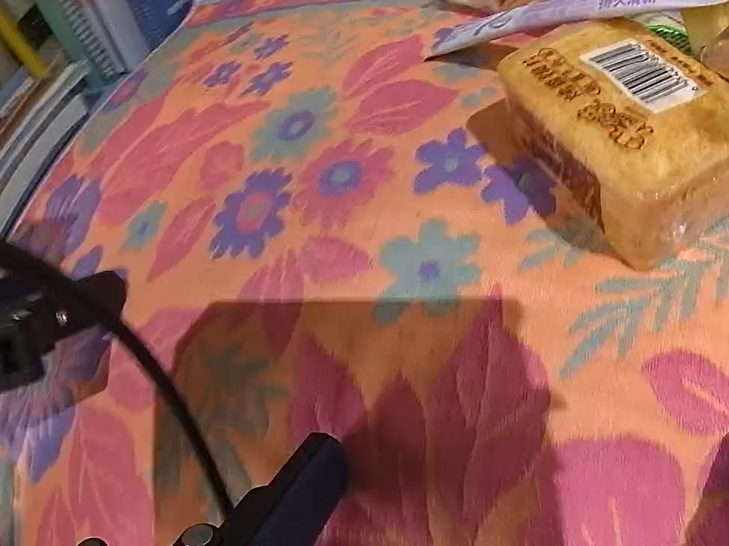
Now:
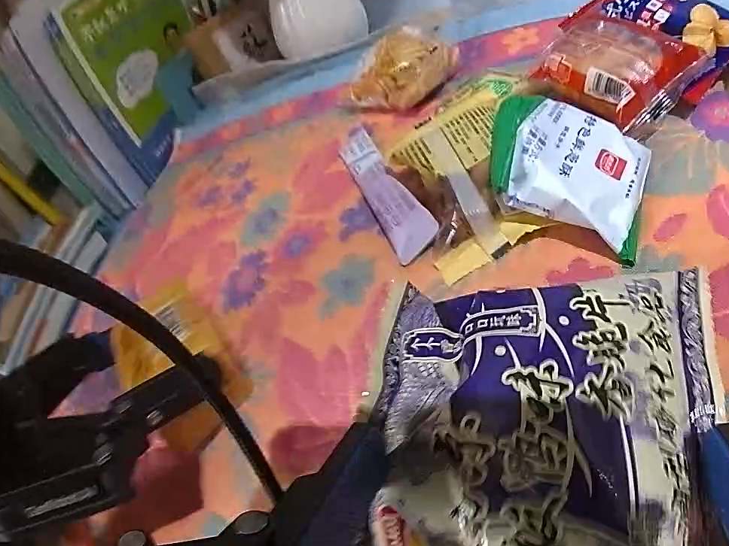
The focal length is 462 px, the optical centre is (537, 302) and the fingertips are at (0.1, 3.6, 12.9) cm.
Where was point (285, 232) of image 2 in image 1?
[325, 152]
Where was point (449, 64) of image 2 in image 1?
out of view
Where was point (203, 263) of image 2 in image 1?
[195, 167]
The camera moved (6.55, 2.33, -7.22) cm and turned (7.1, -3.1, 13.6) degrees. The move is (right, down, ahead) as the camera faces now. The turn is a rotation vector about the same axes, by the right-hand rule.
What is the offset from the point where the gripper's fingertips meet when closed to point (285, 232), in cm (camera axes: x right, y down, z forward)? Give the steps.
Match in image 1: (325, 152)
Lens distortion: too large to triangulate
Estimated depth ≈ 24.3 cm
Right of the camera ≈ -14.9 cm
Down from the camera ≈ -4.2 cm
From the fingertips = (right, down, depth) − fingertips = (-14.9, -4.2, 24.3) − (0.1, 3.6, 12.9) = (-15.0, -7.8, 11.4) cm
Is that point where the fingertips would close? no
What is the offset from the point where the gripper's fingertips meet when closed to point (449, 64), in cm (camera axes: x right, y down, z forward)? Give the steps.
Match in image 1: out of view, so can't triangulate
Estimated depth ≈ 27.8 cm
Right of the camera ≈ -5.9 cm
Down from the camera ≈ -16.1 cm
From the fingertips = (right, down, depth) − fingertips = (-5.9, -16.1, 27.8) − (0.1, 3.6, 12.9) = (-6.0, -19.7, 14.9) cm
Is that point where the fingertips would close? no
